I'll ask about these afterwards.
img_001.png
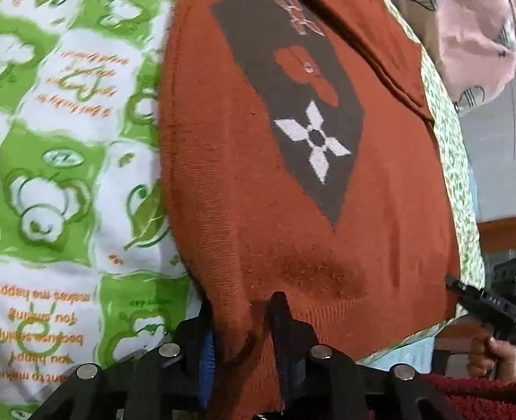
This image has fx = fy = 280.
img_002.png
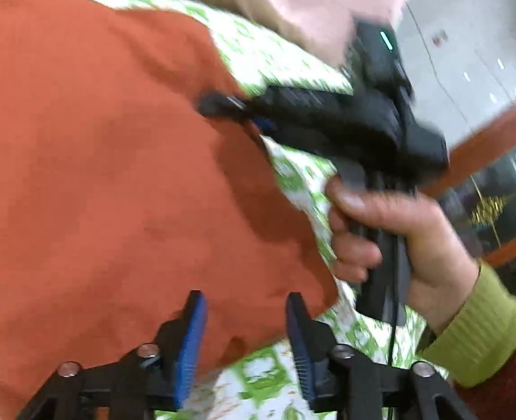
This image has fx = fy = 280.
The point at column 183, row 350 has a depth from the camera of 7.6 cm.
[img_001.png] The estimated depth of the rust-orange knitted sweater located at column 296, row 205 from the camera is 15.9 cm.
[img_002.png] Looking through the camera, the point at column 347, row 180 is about 17.2 cm away.
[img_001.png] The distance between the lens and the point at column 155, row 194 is 10.8 cm.
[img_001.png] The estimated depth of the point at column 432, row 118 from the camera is 46.2 cm.
